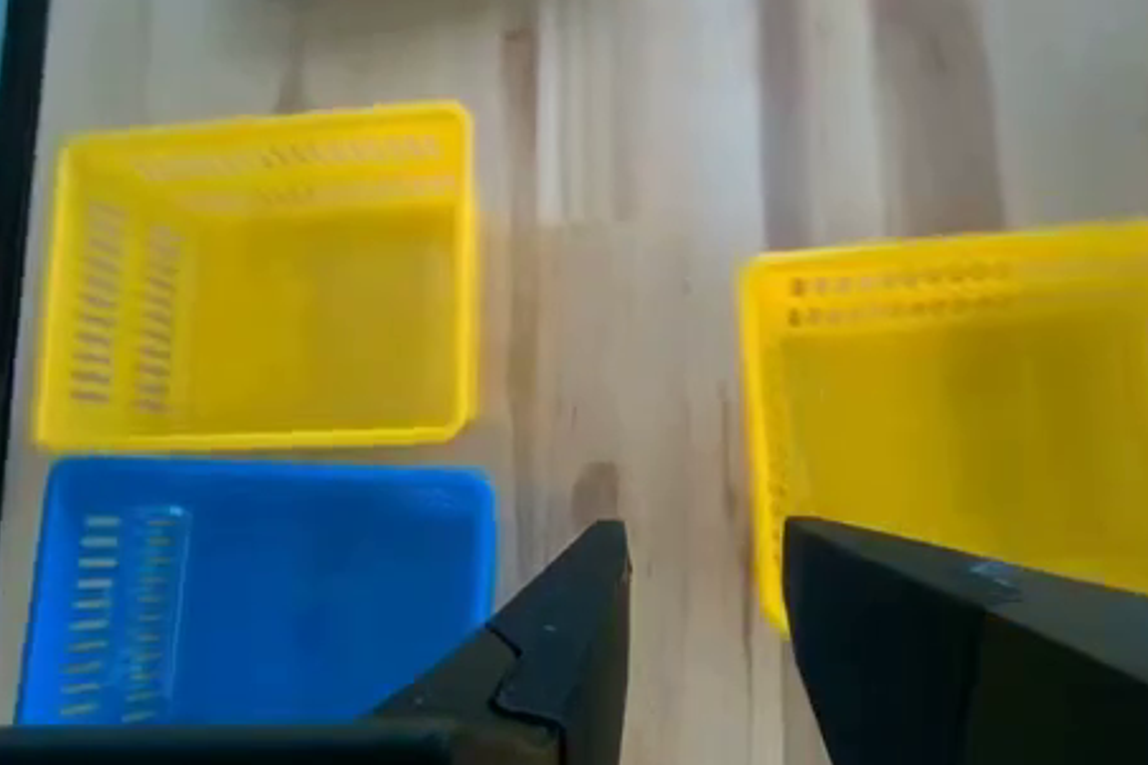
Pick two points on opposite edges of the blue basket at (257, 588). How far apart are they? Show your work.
True span ≈ 15.1 cm
Edge pixels: (36, 590), (491, 590)
Apparent span = 491 - 36 = 455 px
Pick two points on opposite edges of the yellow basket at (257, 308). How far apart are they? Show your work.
True span ≈ 14.9 cm
Edge pixels: (49, 285), (476, 272)
Apparent span = √((476 - 49)² + (285 - 272)²) = 427 px
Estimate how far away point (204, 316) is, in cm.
33.5
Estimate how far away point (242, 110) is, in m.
0.349
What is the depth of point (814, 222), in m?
0.311
